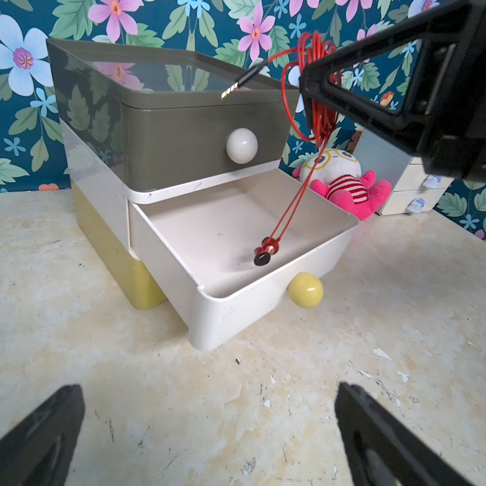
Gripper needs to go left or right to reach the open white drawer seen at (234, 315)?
Right, judging by the image.
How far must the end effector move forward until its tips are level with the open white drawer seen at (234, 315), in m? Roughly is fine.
Around 0.09 m forward.
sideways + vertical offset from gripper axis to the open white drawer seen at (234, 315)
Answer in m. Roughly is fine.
Move 0.01 m right and 0.05 m down.
